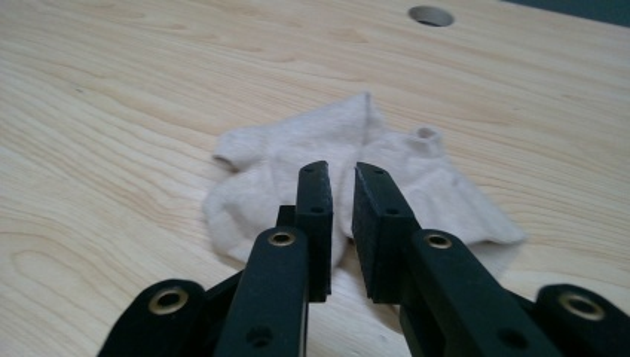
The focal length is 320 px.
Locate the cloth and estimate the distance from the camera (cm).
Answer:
[416,170], 17.4 cm

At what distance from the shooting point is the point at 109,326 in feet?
0.458

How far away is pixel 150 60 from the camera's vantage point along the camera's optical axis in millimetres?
268

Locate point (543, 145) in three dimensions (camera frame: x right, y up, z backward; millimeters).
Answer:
(160, 23, -225)

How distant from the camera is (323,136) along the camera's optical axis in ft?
0.615

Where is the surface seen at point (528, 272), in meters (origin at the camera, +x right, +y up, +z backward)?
(0.109, -0.048, -0.164)

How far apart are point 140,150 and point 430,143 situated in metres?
0.177

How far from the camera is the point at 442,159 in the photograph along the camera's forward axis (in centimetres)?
18.4

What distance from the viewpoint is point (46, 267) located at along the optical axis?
0.155 metres

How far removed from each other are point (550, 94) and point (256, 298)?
1.001ft

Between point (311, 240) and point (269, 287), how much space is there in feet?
0.075

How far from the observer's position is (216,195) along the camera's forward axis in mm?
178

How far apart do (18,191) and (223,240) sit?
0.406ft

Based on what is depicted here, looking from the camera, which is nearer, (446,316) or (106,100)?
(446,316)

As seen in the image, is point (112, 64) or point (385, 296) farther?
point (112, 64)

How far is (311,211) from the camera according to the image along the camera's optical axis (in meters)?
0.079

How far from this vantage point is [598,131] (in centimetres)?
23.7
